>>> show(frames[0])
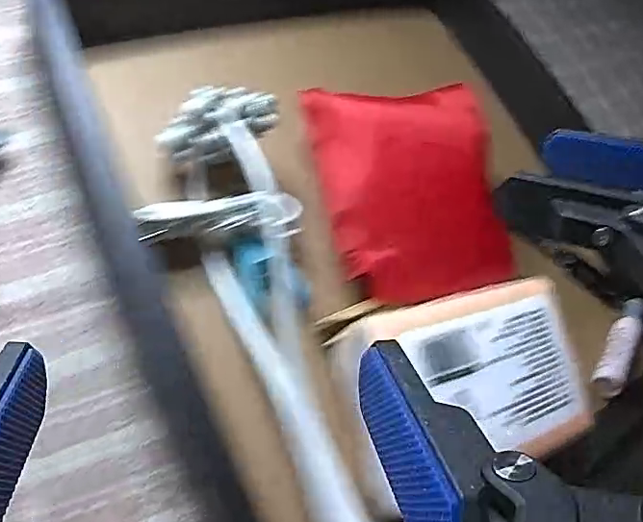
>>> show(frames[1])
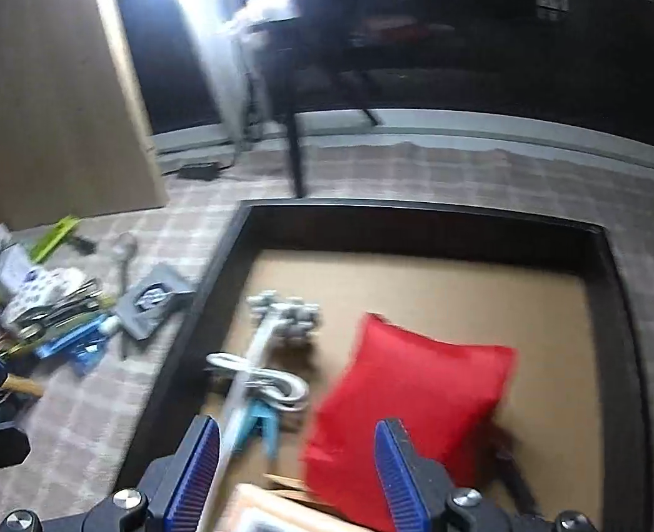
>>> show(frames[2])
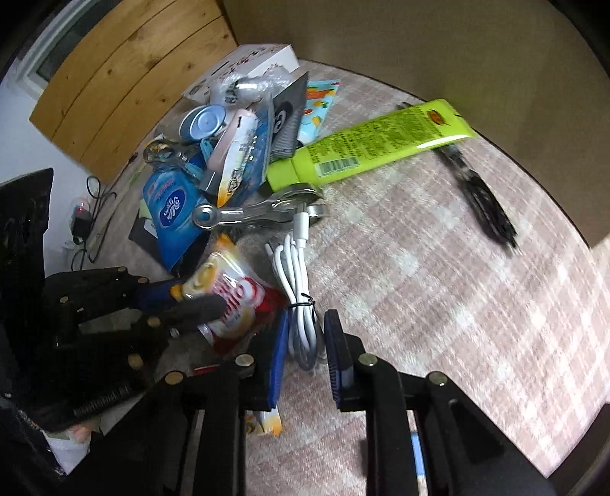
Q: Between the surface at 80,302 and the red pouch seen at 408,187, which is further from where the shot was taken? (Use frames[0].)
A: The red pouch seen at 408,187 is the farther one.
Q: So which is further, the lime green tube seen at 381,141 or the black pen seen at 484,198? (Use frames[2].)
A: The lime green tube, it's more distant.
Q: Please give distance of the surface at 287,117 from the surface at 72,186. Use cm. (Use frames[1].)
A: They're about 30.8 cm apart.
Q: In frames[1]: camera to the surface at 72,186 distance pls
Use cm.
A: Somewhere near 42.8 cm.
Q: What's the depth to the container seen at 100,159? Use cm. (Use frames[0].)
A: The container seen at 100,159 sits about 23.0 cm away.
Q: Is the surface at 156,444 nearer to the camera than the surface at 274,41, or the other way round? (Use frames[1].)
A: The surface at 156,444 is nearer the lens.
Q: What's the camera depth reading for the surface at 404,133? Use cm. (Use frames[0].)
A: Estimated at 30.0 cm.
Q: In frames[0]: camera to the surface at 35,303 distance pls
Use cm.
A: Estimated at 23.7 cm.
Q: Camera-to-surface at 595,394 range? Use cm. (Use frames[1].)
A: It's roughly 21.2 cm from the lens.
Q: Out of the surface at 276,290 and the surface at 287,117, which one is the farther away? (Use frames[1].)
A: The surface at 287,117, by depth.
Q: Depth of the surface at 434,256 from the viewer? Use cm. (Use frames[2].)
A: Looks like 11.5 cm.
